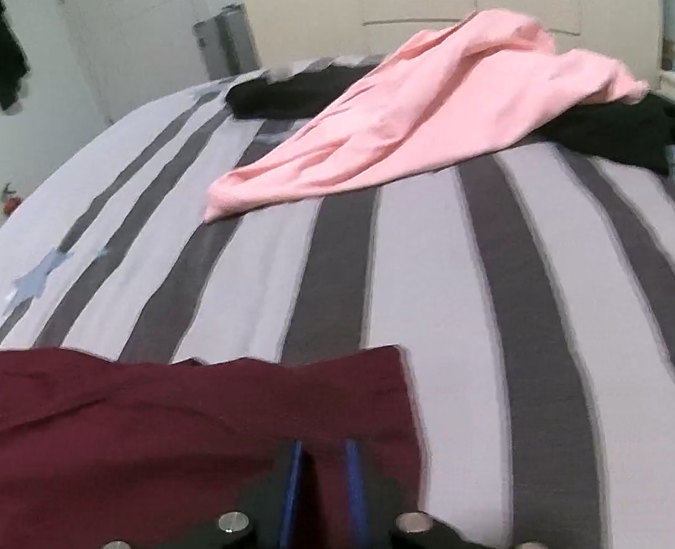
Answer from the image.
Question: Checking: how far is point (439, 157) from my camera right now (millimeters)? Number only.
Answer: 298

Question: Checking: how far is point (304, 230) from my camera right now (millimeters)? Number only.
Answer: 252

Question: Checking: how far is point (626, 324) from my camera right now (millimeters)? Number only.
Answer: 155

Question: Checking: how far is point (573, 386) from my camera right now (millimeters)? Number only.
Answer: 137

